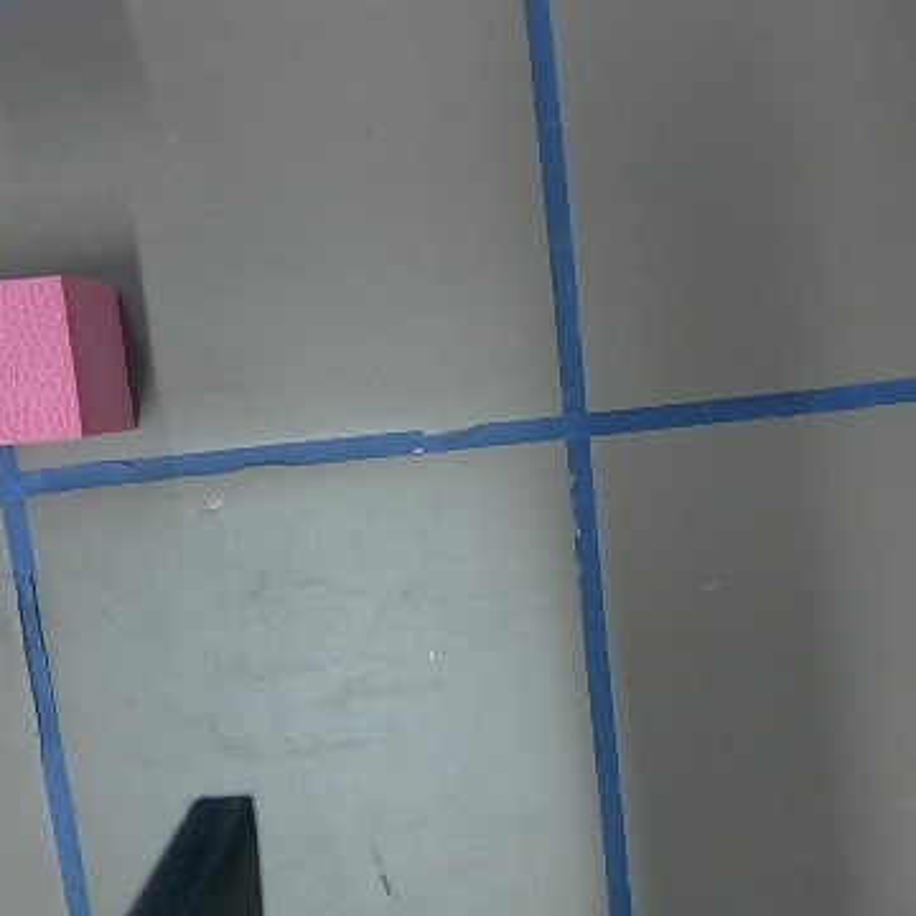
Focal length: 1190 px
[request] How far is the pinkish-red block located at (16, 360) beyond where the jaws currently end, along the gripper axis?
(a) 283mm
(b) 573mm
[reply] (a)
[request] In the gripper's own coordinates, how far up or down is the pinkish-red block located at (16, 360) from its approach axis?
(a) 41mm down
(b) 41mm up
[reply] (b)
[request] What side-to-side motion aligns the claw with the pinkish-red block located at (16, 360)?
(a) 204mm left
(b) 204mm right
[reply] (a)
